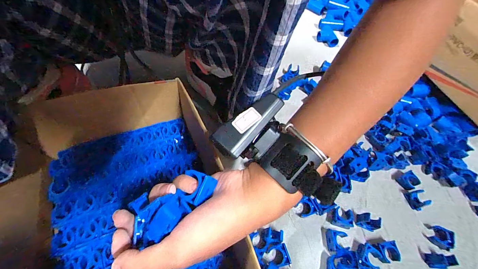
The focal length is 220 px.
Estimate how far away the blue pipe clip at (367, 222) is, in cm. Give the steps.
Opposite edges: (355, 216), (381, 226)
Real size ≈ 4.2 cm
Size in the image = √((381 − 355)² + (226 − 216)²) = 28 px
Depth = focal length × real size ÷ size in the image = 220 × 4.2 ÷ 28 = 33.0 cm
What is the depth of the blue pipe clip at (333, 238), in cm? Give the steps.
Opposite edges: (331, 229), (331, 251)
Real size ≈ 3.2 cm
Size in the image = 251 − 229 = 22 px
Depth = focal length × real size ÷ size in the image = 220 × 3.2 ÷ 22 = 32.0 cm
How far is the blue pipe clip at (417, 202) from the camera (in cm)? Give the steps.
Opposite edges: (407, 191), (420, 210)
Real size ≈ 3.7 cm
Size in the image = √((420 − 407)² + (210 − 191)²) = 23 px
Depth = focal length × real size ÷ size in the image = 220 × 3.7 ÷ 23 = 35.4 cm
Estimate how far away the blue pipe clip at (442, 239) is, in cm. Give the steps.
Opposite edges: (427, 227), (454, 239)
Real size ≈ 4.4 cm
Size in the image = √((454 − 427)² + (239 − 227)²) = 30 px
Depth = focal length × real size ÷ size in the image = 220 × 4.4 ÷ 30 = 32.3 cm
